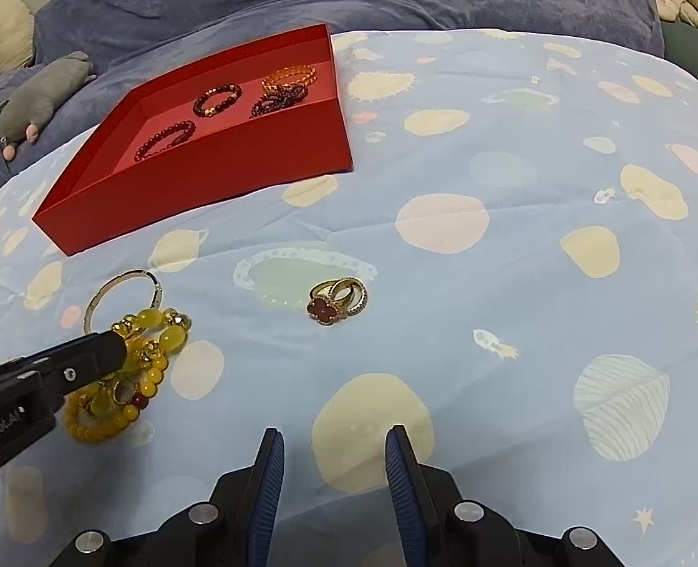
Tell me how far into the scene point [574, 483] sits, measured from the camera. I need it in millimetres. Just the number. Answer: 106
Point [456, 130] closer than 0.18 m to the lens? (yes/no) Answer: No
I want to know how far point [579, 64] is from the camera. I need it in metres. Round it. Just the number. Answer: 0.32
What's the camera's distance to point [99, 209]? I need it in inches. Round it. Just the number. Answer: 9
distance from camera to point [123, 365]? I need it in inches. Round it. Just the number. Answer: 6
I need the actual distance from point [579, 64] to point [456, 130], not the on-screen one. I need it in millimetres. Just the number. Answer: 238
